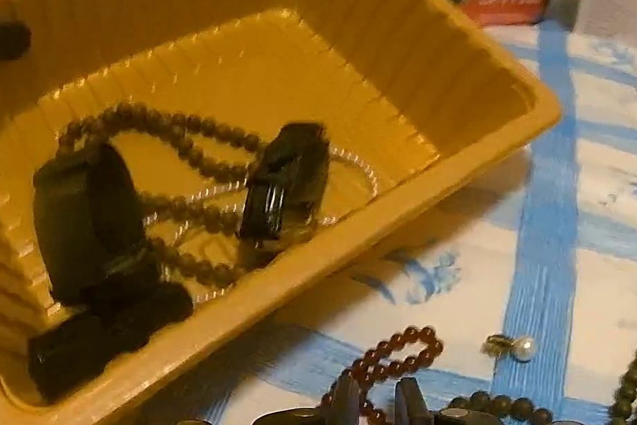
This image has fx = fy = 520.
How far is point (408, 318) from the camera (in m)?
0.201
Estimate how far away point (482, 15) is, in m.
0.428
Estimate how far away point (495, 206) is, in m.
0.250
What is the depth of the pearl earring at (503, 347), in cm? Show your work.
Physical span ≈ 2.0 cm
Edges: (483, 346), (535, 350)
Span in pixels = √((535 - 483)² + (350 - 346)²) = 52 px
Depth = focal length × physical span / span in pixels = 520 × 2.0 / 52 = 20.0 cm
